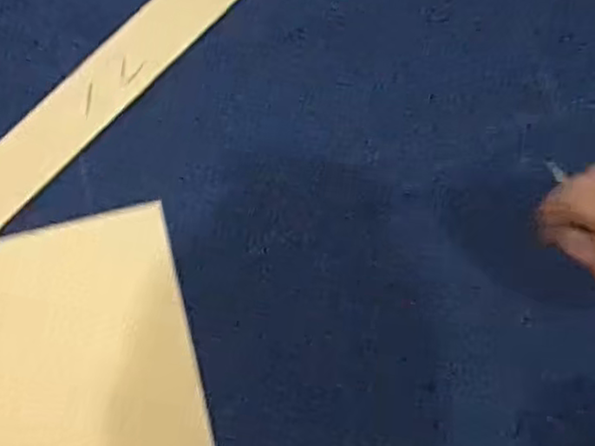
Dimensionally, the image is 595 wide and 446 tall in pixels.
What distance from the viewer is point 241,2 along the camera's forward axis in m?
0.56

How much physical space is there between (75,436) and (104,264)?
0.12 m

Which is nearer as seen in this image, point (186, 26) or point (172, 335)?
point (172, 335)

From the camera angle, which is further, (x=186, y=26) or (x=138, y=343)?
(x=186, y=26)

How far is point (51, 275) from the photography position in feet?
1.67

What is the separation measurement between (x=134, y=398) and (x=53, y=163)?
18.6 cm

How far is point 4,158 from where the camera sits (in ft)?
1.65

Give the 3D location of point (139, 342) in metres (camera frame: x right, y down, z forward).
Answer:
(-0.116, 0.086, 0.498)

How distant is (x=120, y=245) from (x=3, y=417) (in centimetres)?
14.9

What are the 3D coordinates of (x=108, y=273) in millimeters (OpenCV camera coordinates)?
(-142, 37, 507)

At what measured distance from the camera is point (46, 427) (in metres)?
0.49

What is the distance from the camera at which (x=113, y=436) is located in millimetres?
487

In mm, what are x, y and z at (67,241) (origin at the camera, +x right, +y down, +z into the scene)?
(-176, 14, 512)

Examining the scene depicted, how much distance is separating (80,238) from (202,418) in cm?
16.1

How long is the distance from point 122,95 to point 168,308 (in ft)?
0.56

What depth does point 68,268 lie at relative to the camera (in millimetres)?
509

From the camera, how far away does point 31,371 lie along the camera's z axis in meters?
0.50

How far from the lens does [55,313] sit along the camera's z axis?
0.51 meters

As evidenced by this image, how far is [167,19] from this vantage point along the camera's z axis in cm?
54.5

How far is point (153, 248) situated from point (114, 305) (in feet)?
0.16
